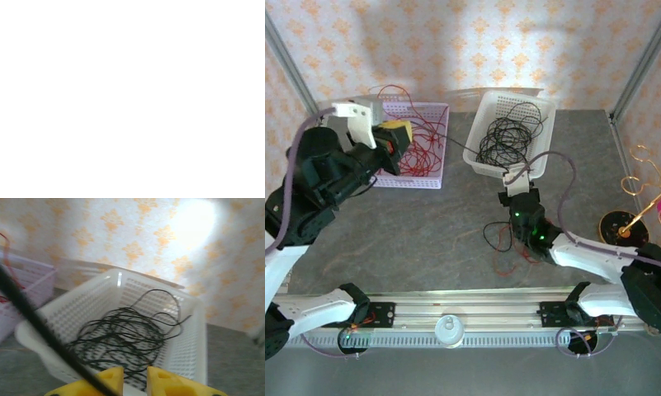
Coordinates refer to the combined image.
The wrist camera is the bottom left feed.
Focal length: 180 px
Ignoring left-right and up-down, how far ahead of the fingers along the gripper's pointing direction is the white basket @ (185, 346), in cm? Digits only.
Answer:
22.5
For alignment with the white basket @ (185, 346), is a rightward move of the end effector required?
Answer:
Yes
